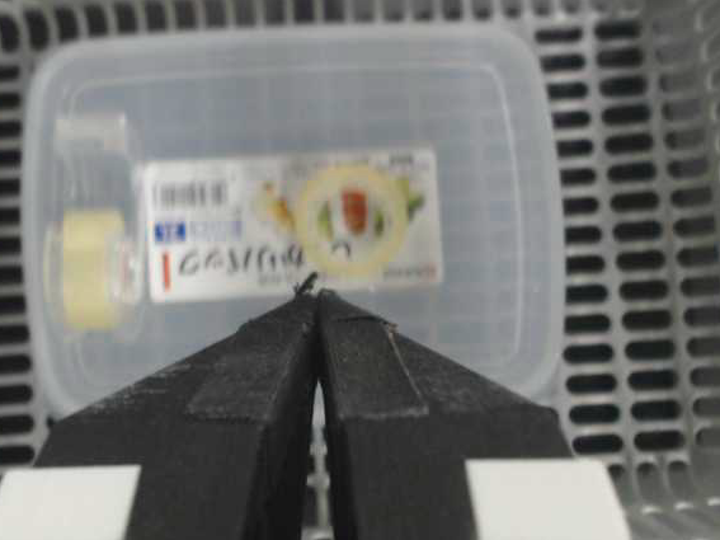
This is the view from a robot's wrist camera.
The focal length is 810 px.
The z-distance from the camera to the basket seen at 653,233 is 15.9 inches.
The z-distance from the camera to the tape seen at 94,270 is 11.0 inches.
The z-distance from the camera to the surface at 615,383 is 15.6 inches.
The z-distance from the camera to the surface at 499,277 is 12.6 inches.
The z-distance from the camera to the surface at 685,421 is 15.4 inches.
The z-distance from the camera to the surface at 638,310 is 15.7 inches.
